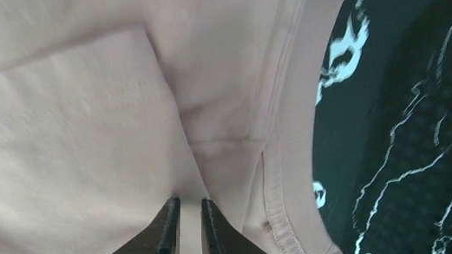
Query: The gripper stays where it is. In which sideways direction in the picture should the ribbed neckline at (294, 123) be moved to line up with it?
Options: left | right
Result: left
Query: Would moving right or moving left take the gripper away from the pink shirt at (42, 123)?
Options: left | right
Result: right
